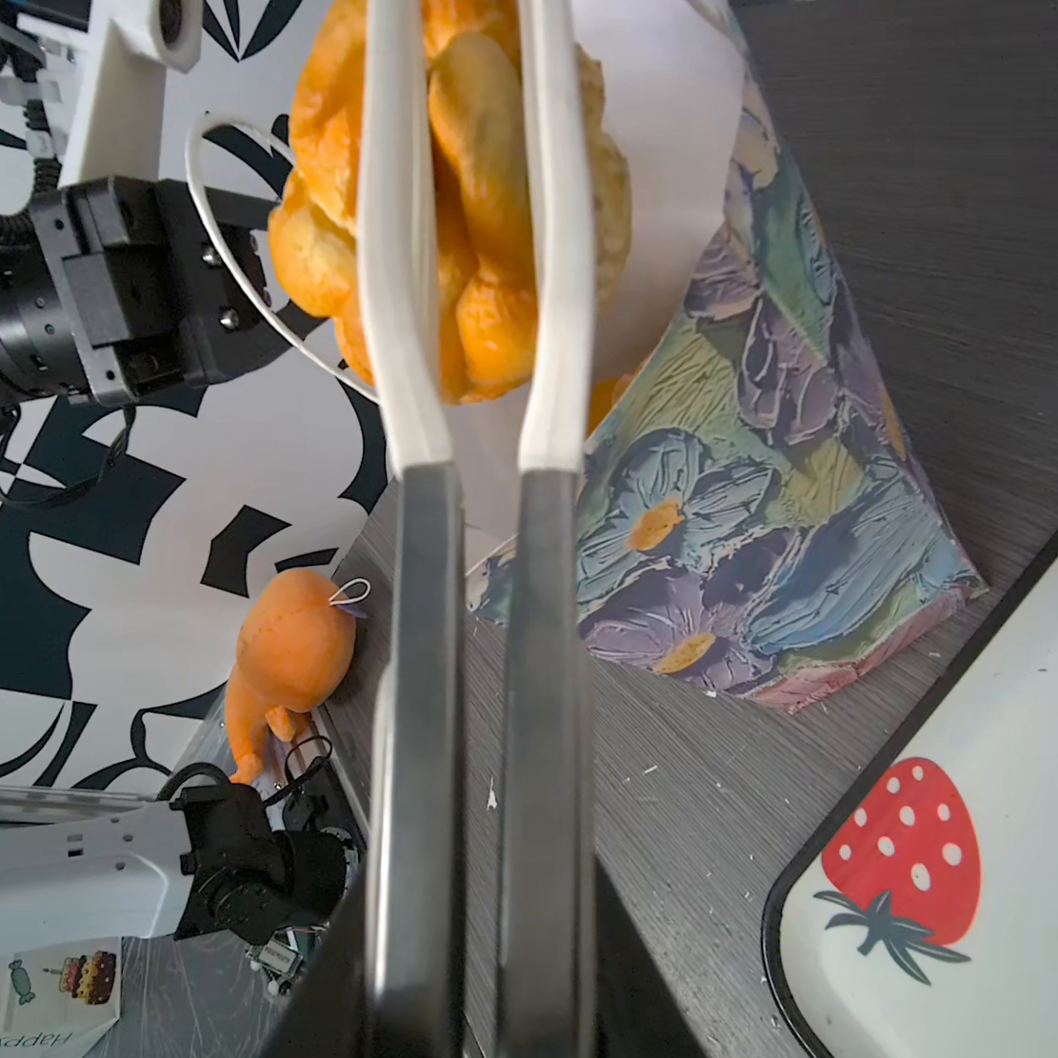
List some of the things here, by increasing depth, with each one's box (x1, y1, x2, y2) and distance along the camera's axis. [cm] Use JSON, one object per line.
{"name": "floral paper bag", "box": [576, 66, 985, 710], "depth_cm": 20.7}
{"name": "orange plush toy", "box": [224, 569, 355, 783], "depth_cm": 56.8}

